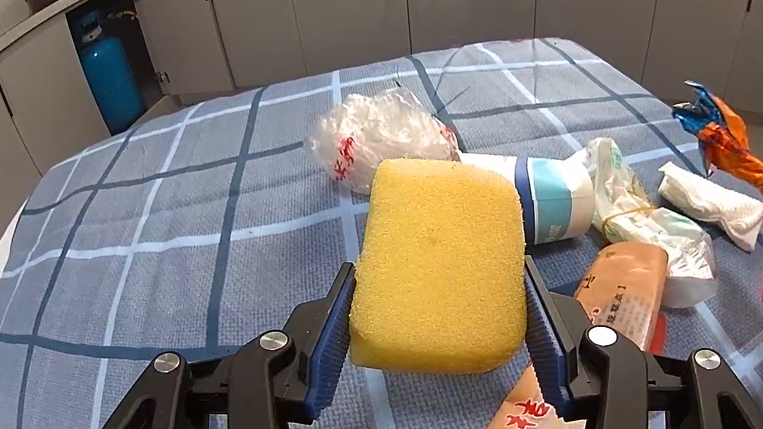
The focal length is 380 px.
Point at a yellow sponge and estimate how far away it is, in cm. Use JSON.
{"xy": [438, 262], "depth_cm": 10.5}
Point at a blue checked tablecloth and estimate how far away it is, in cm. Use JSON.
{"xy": [164, 213], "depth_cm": 28.5}
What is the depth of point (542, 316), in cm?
8.6
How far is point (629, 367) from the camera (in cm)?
6.2
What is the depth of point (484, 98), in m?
0.398
